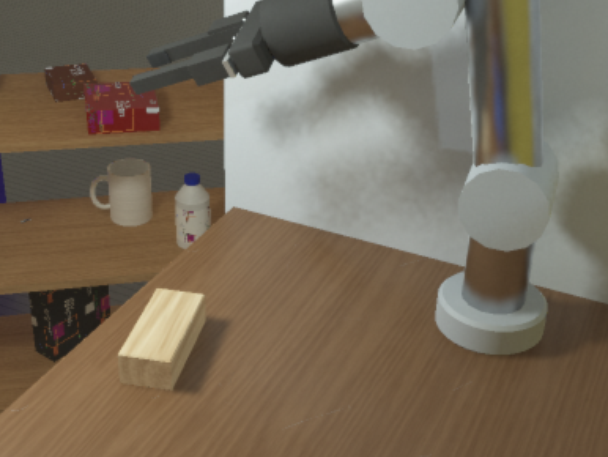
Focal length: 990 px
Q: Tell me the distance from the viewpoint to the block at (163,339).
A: 0.897 metres
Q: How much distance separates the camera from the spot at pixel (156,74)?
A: 0.939 metres
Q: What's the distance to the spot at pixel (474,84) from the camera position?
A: 0.856 metres
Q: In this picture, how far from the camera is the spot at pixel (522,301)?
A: 0.953 metres
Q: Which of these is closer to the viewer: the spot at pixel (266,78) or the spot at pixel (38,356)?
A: The spot at pixel (266,78)
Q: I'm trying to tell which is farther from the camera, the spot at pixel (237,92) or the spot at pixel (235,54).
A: The spot at pixel (237,92)
